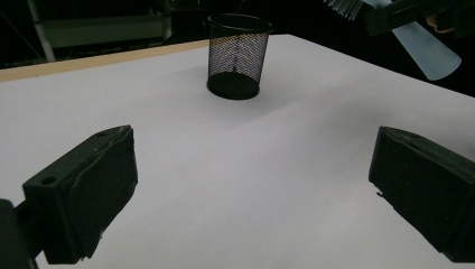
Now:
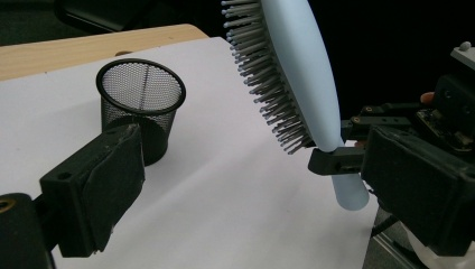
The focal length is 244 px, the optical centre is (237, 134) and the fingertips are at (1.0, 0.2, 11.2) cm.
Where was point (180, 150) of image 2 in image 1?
[272, 91]
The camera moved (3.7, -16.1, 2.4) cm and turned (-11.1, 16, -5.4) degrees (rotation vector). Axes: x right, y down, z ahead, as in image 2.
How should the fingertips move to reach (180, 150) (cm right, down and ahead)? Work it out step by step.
Match in image 1: (272, 91)
Lens distortion: small
With the camera's turn undone = (272, 91) rotated by (11.1, -16, 5.4) degrees = (210, 40)
Disparity in y = 40 - 150 = -110 px
Pixels from centre = 40 - 134 = -94 px
Depth = (focal length * move down - pixels from centre * move ahead) / disparity = (244 * (-16.1) - (-94) * 2.4) / (-110) = (-3928.4 - (-225.6)) / (-110) = -3702.8 / (-110) = 33.7 cm
Right of the camera = (x - centre x) * depth / focal length = (180 - 237) * 33.7 / 244 = -7.9 cm
Down from the camera = (y - centre y) * depth / focal length = (150 - 134) * 33.7 / 244 = 2.2 cm
From the fingertips = (right, down, depth) - fingertips = (-7.9, 2.2, 33.7) - (1.0, 0.2, 11.2) = (-8.9, 2.0, 22.5) cm
Between the fingers? no
